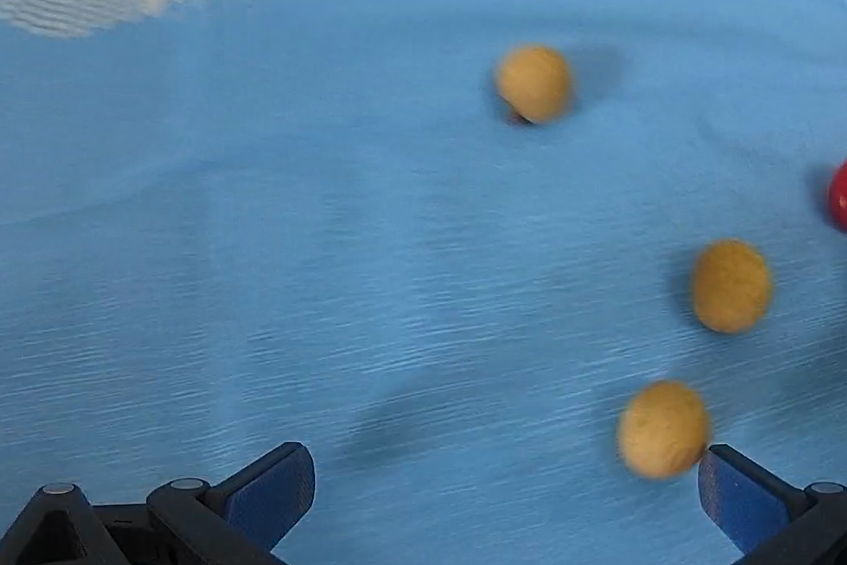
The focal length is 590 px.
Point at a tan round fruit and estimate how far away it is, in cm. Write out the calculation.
Location: (732, 289)
Edges: (732, 239), (732, 333)
Size in pixels = 333 - 239 = 94 px
Real size ~ 2.8 cm
Depth = focal length * real size / size in pixels = 590 * 2.8 / 94 = 17.6 cm
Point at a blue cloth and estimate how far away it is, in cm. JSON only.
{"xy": [219, 196], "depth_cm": 17.9}
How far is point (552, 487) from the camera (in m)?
0.15
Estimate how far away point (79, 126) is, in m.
0.18
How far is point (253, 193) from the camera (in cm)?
18.0
